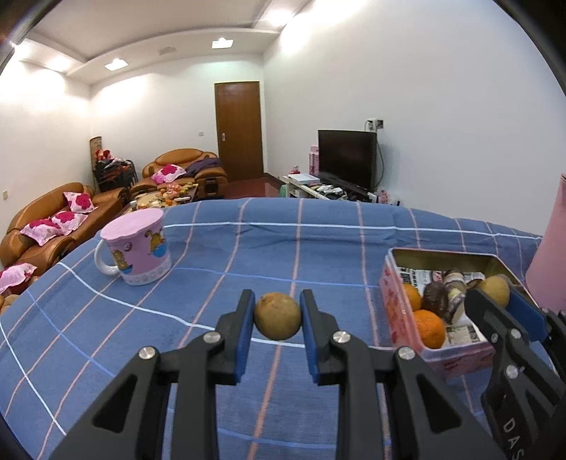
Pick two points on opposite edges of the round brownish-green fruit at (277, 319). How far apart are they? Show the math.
True span ≈ 2.5 cm
Edge pixels: (277, 292), (277, 340)
Span in pixels = 340 − 292 = 48 px
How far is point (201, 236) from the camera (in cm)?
34.1
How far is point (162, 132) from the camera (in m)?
3.322
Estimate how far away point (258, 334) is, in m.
0.194
